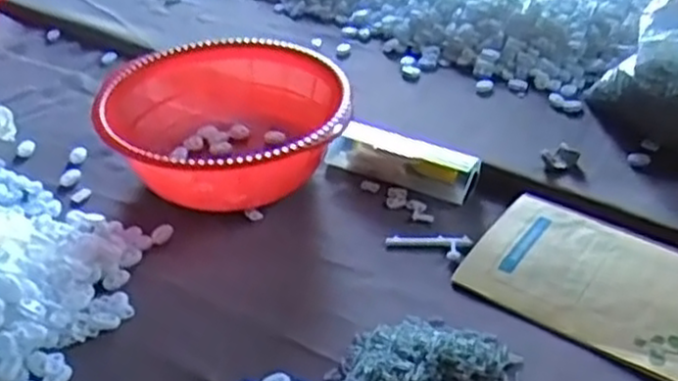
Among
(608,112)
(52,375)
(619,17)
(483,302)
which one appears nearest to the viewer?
(52,375)

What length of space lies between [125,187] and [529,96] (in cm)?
47.0

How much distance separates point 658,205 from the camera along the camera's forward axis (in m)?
0.716

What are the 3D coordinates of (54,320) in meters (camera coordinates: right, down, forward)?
(-0.222, 0.102, 0.609)

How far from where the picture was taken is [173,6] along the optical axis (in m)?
1.154

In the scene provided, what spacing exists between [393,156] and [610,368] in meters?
0.304

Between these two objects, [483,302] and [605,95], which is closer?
[483,302]

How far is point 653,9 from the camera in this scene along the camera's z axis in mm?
826

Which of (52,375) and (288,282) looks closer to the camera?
(52,375)

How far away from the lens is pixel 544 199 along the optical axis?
72.8 centimetres

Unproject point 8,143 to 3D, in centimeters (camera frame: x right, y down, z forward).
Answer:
(-35.6, -5.1, 84.7)

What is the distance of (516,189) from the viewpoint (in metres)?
0.770

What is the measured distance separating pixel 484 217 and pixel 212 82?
1.155 ft

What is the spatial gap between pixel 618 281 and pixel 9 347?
48.4 cm

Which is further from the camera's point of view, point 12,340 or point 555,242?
point 555,242

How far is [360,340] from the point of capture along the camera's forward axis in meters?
0.596

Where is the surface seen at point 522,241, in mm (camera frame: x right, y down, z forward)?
(164, 46, 677)

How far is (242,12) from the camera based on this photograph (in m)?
1.117

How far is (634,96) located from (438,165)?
226mm

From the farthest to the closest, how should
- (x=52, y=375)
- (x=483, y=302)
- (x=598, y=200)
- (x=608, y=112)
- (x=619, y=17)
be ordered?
1. (x=619, y=17)
2. (x=608, y=112)
3. (x=598, y=200)
4. (x=483, y=302)
5. (x=52, y=375)

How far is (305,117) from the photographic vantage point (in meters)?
0.871

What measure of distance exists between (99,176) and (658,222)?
55.4 centimetres

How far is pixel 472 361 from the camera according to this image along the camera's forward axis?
56.7cm
